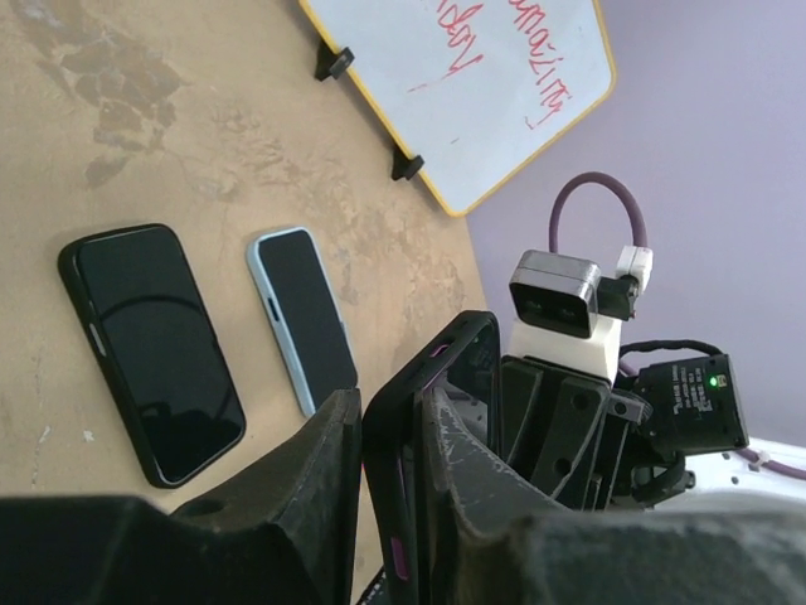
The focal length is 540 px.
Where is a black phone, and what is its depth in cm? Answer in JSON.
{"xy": [124, 265], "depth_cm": 30.6}
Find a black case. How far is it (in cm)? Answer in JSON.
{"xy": [68, 255], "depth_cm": 28.1}
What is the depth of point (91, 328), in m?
0.287
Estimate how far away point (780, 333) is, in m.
0.709
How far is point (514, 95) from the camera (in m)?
0.638
